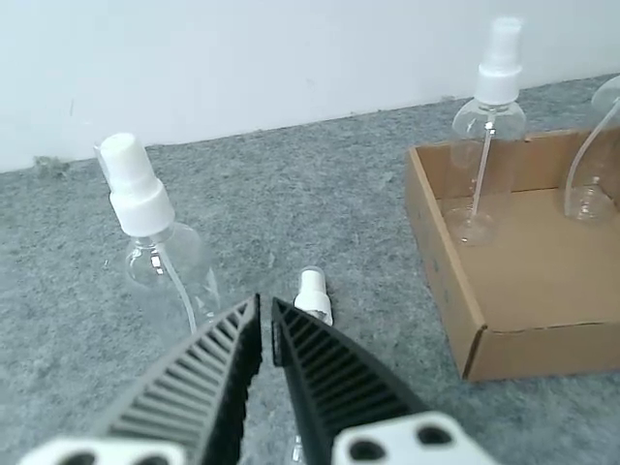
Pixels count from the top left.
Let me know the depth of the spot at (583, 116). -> Somewhere near 53.7cm.
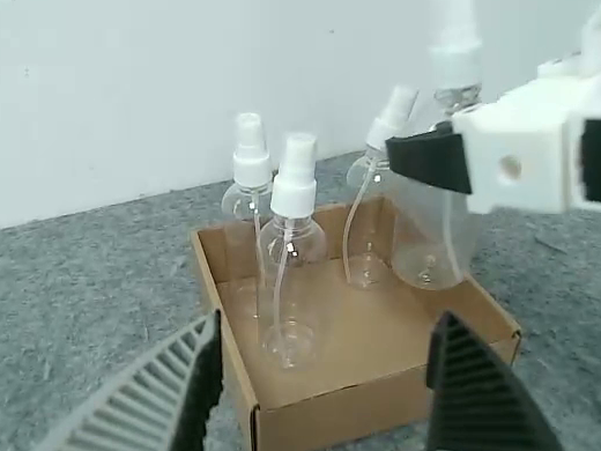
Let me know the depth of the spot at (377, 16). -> Somewhere near 49.6cm.
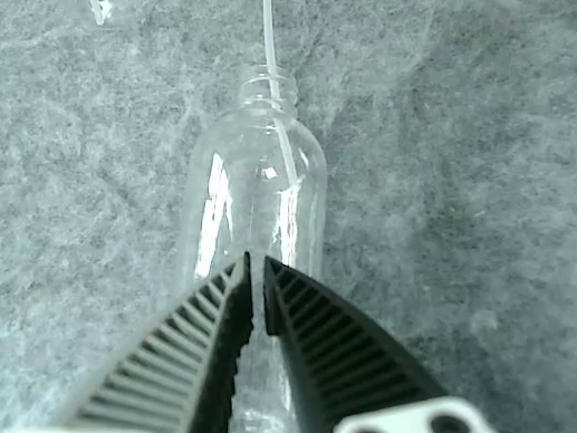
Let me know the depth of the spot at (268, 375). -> Somewhere near 15.0cm.
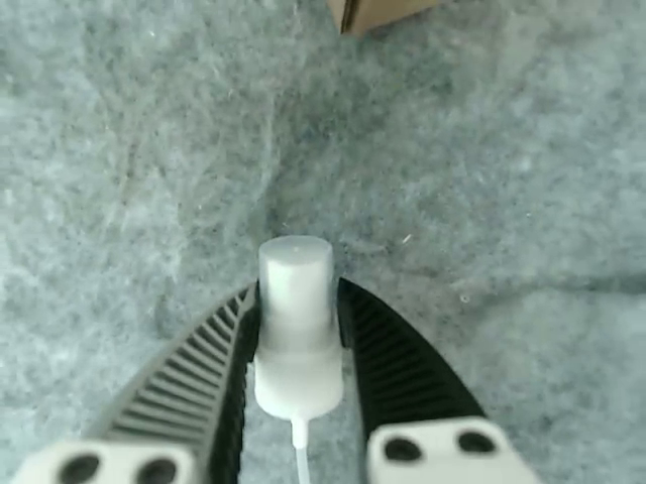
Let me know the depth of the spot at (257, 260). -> Somewhere near 13.7cm.
